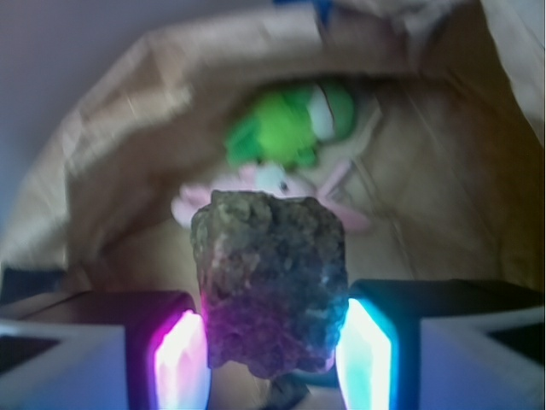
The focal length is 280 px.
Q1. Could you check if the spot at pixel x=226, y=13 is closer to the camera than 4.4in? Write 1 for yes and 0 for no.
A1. 0

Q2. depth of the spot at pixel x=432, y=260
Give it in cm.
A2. 17.3cm

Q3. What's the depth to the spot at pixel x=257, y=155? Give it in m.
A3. 0.169m

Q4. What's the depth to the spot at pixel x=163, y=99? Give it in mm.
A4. 109mm

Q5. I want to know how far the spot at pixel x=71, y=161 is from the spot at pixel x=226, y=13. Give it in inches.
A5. 5.8in

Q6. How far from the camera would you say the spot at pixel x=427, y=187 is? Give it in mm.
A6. 173mm

